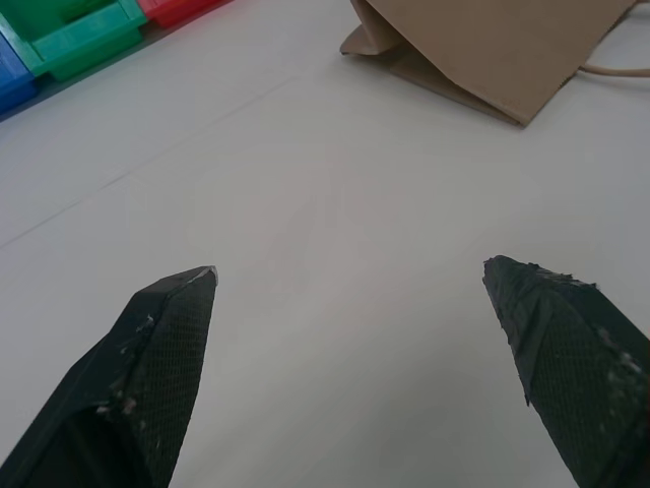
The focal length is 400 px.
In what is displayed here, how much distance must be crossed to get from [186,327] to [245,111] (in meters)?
0.293

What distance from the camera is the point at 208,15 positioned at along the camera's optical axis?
18.44 inches

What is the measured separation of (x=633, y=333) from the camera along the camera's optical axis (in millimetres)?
64

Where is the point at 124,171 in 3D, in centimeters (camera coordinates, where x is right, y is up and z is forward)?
(-16.7, 6.3, 33.1)

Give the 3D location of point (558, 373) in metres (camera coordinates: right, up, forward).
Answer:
(0.042, -0.023, 0.072)

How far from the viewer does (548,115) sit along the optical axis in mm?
240

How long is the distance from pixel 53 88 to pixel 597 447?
56.7 cm

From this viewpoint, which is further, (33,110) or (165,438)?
(33,110)

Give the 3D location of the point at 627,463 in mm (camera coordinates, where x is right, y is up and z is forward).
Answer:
(46, -33, 60)

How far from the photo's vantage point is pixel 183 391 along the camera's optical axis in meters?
0.077

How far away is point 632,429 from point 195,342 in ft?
0.257

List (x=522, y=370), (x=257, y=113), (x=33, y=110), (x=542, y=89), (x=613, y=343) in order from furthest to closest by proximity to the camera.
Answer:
(x=33, y=110) → (x=257, y=113) → (x=542, y=89) → (x=522, y=370) → (x=613, y=343)

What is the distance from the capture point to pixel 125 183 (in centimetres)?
32.0

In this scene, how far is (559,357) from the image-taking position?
7.1 cm

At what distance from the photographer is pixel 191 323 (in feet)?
0.269

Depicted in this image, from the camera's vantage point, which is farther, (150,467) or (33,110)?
(33,110)

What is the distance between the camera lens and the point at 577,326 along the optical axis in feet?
0.217

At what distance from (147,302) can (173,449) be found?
27 mm

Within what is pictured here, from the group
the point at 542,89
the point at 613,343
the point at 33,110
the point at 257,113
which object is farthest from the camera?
the point at 33,110

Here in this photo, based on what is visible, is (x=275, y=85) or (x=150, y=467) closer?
(x=150, y=467)

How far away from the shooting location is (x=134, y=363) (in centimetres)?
6.1

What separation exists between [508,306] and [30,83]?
54.8 centimetres

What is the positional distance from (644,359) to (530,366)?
2.3 centimetres
